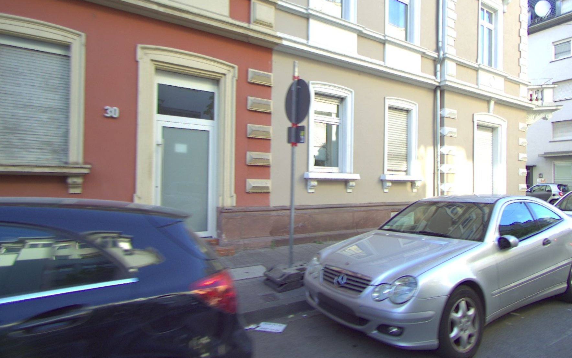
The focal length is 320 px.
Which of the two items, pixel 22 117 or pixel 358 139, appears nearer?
pixel 22 117

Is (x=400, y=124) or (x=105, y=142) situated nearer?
(x=105, y=142)

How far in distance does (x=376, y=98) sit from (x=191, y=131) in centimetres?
485

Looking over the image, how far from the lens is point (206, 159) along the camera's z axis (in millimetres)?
6314

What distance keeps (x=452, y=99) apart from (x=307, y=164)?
559cm

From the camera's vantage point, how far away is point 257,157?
6.52 metres

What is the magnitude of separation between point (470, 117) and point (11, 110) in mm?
11272

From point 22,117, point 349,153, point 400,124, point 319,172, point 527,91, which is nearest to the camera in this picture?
point 22,117

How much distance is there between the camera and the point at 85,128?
5070mm

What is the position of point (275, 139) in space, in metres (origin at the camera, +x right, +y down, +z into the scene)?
(-0.23, -0.81, 6.79)

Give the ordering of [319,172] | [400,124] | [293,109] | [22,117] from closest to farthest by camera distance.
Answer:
[293,109], [22,117], [319,172], [400,124]

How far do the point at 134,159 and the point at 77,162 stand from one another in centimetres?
80

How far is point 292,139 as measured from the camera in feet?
14.5

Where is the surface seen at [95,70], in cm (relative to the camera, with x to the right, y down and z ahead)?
(-303, -166, 514)

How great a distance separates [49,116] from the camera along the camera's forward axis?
503cm

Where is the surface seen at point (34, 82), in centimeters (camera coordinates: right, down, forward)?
(-384, -141, 494)

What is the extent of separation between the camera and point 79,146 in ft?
16.6

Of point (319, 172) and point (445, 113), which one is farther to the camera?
point (445, 113)

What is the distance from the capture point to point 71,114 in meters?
5.02

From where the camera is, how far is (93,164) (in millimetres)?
5159

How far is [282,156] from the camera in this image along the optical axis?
22.7ft

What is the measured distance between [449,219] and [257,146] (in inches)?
148

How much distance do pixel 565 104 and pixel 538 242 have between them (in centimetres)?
2470
